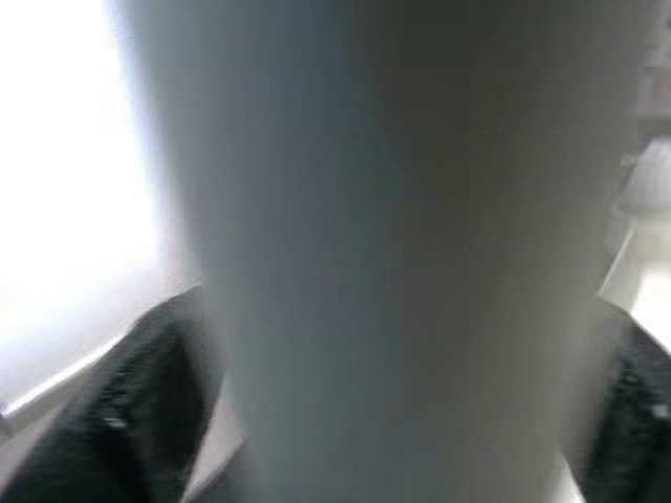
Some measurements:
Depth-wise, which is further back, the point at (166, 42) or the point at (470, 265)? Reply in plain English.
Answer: Checking the point at (166, 42) against the point at (470, 265), the farther from the camera turns out to be the point at (166, 42).
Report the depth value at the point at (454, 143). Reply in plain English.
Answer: Along the camera's viewing axis, the point at (454, 143) is 4 centimeters out.
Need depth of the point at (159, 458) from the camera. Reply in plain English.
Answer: From the viewpoint of this photo, the point at (159, 458) is 6 centimeters away.
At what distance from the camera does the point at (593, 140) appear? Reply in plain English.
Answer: From the lens, the point at (593, 140) is about 4 centimeters away.
